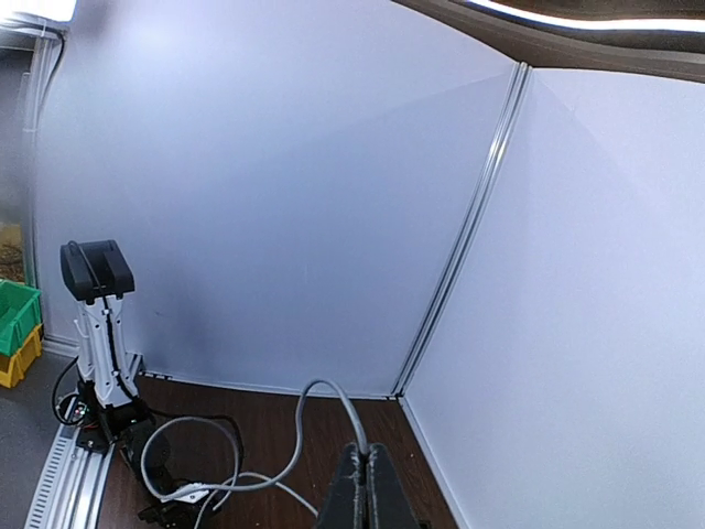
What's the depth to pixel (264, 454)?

70.4 cm

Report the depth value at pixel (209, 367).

87.9 cm

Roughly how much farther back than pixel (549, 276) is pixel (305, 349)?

29.6 cm

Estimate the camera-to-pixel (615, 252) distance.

49.7 cm

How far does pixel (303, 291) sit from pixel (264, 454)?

37.8 cm

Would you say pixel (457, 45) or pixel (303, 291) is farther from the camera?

Pixel (303, 291)

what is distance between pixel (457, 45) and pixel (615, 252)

52.7 cm

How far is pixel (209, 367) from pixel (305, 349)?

25.4 cm

